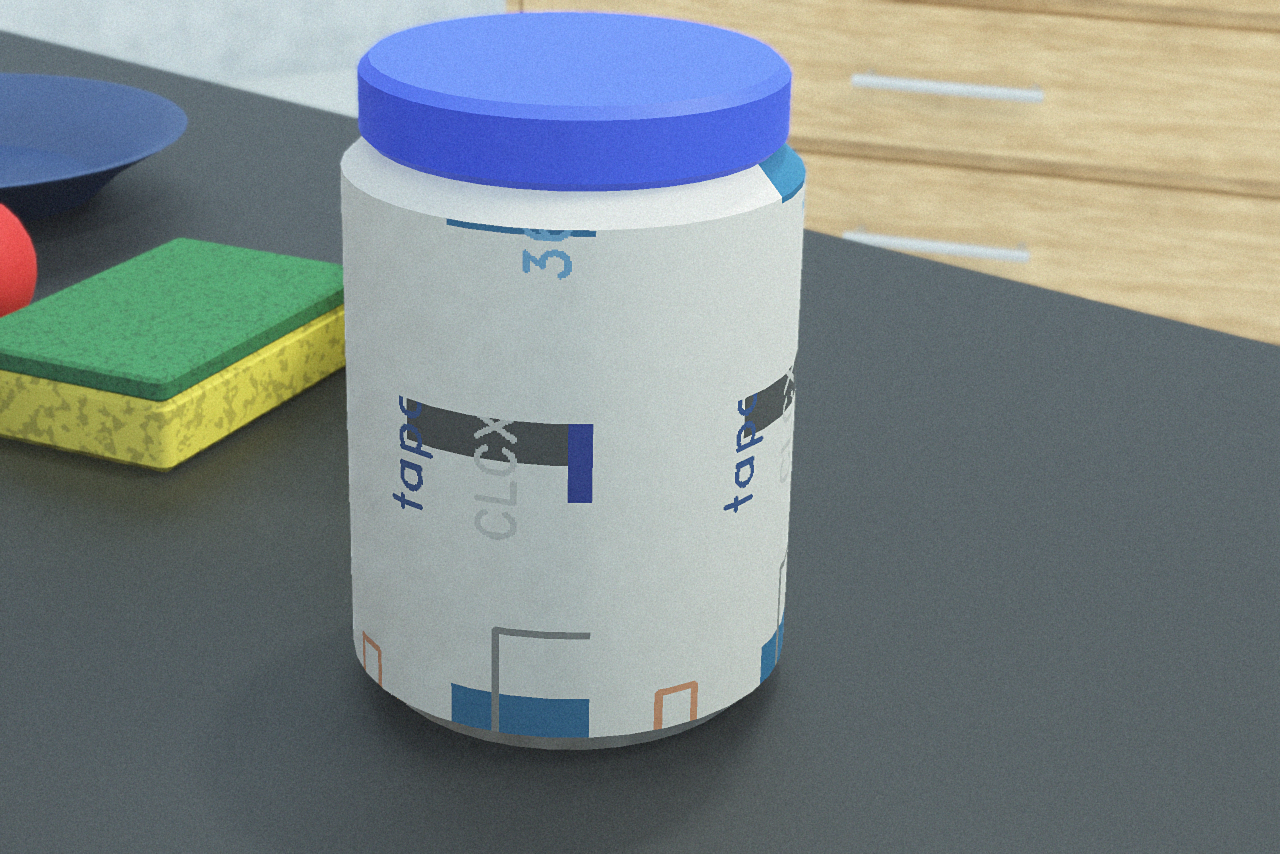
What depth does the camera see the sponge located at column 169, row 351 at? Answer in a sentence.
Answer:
Its depth is about 0.561 m.
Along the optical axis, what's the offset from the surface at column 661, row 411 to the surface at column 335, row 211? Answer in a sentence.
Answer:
The gap is 0.346 m.
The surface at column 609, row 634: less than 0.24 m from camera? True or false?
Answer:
False
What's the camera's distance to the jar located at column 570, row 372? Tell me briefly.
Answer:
Estimated at 0.402 m.
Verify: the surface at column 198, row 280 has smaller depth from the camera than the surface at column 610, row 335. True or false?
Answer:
False
